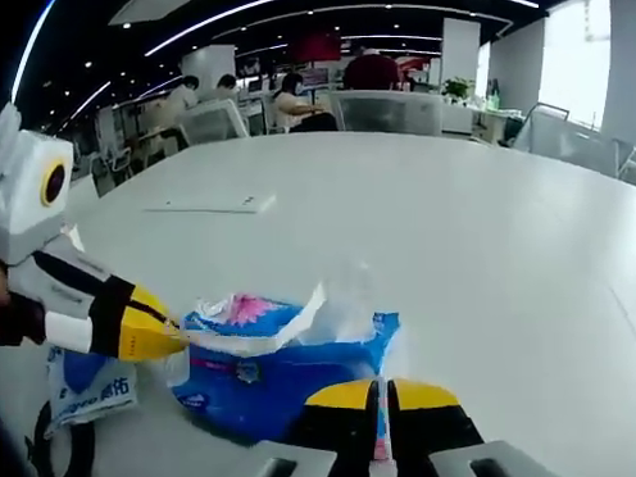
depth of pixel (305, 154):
64 centimeters
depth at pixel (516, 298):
19 centimeters
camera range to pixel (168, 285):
26 centimeters
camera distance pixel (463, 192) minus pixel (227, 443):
26 centimeters
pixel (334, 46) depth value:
271 centimeters
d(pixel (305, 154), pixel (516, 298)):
56 centimeters
